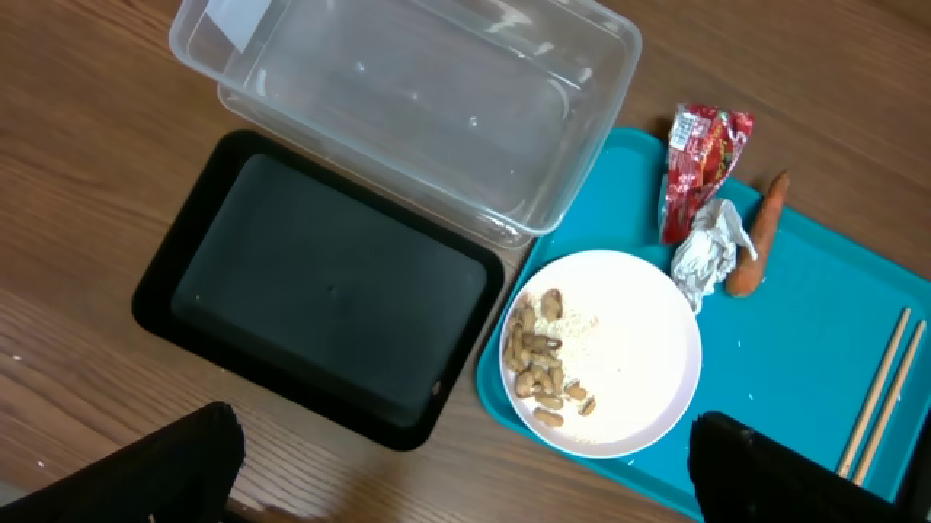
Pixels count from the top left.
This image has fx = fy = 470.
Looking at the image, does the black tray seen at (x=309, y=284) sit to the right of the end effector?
No

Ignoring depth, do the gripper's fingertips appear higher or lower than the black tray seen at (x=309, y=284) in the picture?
Lower

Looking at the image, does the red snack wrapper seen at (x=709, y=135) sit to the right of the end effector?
Yes

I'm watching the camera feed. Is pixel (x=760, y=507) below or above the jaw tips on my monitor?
Below

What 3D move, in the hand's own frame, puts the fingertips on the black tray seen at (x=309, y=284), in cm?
left by 14, down by 13 and forward by 31

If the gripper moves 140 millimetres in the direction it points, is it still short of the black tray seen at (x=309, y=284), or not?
Yes

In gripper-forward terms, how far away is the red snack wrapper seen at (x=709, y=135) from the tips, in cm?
36

